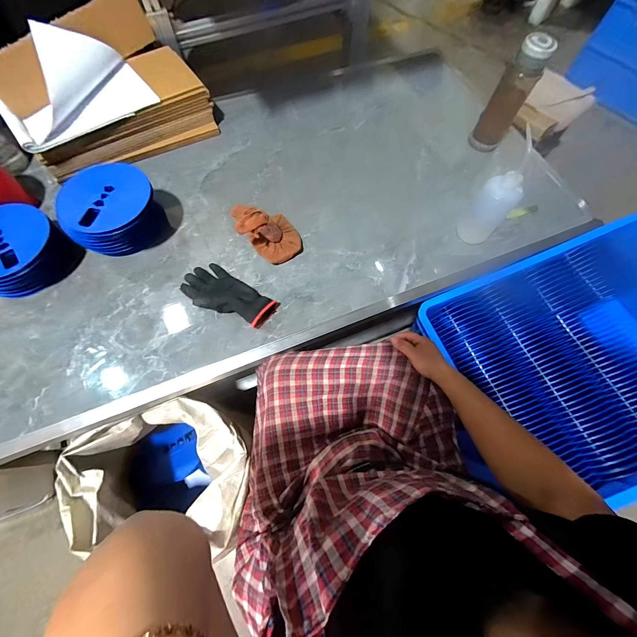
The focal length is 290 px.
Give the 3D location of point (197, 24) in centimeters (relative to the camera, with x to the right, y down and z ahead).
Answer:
(-36.6, -88.7, 87.5)

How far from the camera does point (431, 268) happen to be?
0.659 meters

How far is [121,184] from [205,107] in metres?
0.347

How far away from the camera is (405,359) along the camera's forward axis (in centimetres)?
54.9

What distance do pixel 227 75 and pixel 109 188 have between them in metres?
1.310

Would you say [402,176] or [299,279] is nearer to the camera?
[299,279]

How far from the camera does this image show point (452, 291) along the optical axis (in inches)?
30.29

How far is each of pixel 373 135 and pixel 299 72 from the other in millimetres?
1006

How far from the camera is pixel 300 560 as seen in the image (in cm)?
26.5

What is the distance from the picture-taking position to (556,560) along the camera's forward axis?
0.723ft

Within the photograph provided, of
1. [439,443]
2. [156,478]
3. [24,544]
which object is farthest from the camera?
[24,544]

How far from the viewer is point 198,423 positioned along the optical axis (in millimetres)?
588

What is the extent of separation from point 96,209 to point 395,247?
619 mm

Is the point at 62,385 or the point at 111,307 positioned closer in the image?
the point at 62,385

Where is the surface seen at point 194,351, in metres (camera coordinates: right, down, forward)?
(-0.242, 0.065, 0.566)

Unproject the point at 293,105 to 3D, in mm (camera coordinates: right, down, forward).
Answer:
(-72, -621, 844)

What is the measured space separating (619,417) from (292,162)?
3.110ft

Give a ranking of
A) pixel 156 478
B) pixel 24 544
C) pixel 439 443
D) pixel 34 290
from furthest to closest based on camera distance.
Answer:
pixel 24 544 > pixel 156 478 > pixel 34 290 > pixel 439 443

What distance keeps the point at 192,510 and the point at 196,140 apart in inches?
34.47

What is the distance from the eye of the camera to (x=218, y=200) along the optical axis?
717 millimetres

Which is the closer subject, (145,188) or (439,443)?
(439,443)

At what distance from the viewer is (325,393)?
0.525 meters

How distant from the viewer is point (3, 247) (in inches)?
21.63
